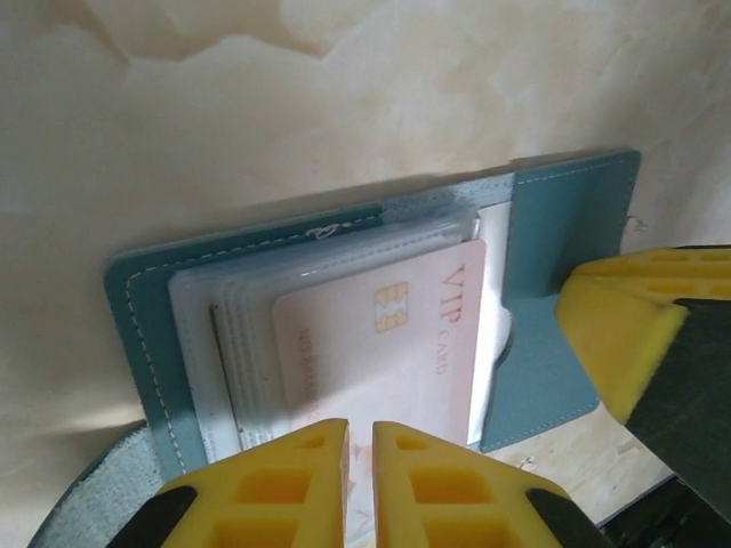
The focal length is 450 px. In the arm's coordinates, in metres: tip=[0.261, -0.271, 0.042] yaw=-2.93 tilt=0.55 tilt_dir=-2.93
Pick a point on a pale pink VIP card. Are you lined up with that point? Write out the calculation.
Pale pink VIP card: at (388, 344)
Where the gripper would land: (328, 399)
Gap right in the picture: about 0.016 m
Gap up in the picture: about 0.011 m
Picture right, in the arm's axes = (cos(yaw), sin(yaw)) = (cos(-2.93), sin(-2.93)) = (-0.978, -0.210)
Picture up, in the arm's axes = (-sin(yaw), cos(yaw)) = (0.210, -0.978)
Move = gap right * picture right + gap up * picture up = 0.016 * (-0.978, -0.210) + 0.011 * (0.210, -0.978) = (-0.013, -0.014) m
Target = tip + move = (0.261, -0.271) + (-0.013, -0.014) = (0.248, -0.285) m
Length of the move = sqrt((-0.013)^2 + (-0.014)^2) = 0.019 m
Lined up (within 0.02 m)? 0.019 < 0.02, so yes
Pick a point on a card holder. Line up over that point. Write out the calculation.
Card holder: at (560, 275)
Where the gripper would land: (328, 399)
Gap right in the picture: about 0.089 m
Gap up in the picture: about 0.009 m
Picture right, in the arm's axes = (cos(yaw), sin(yaw)) = (cos(-2.93), sin(-2.93)) = (-0.978, -0.210)
Picture up, in the arm's axes = (-sin(yaw), cos(yaw)) = (0.210, -0.978)
Move = gap right * picture right + gap up * picture up = 0.089 * (-0.978, -0.210) + 0.009 * (0.210, -0.978) = (-0.085, -0.027) m
Target = tip + move = (0.261, -0.271) + (-0.085, -0.027) = (0.176, -0.298) m
Length of the move = sqrt((-0.085)^2 + (-0.027)^2) = 0.089 m
Already lined up (within 0.02 m)? 0.089 >= 0.02, so no
